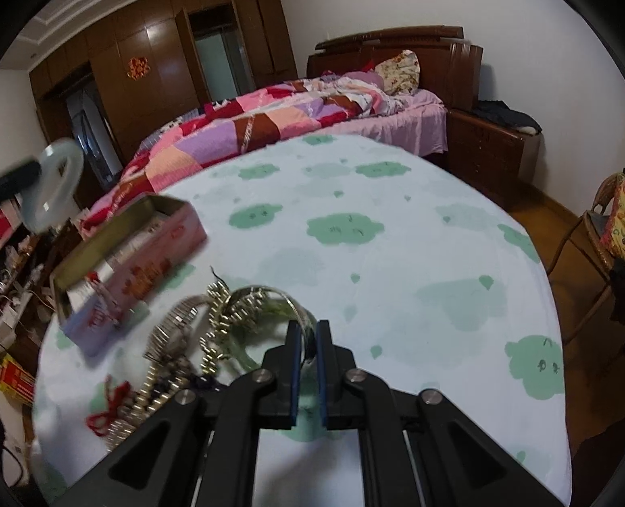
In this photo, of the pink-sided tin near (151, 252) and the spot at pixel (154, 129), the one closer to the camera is the pink-sided tin near (151, 252).
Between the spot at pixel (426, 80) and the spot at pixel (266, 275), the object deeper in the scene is the spot at pixel (426, 80).
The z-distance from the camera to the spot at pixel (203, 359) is 6 in.
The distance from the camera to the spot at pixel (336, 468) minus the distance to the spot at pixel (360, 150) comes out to -10 in.
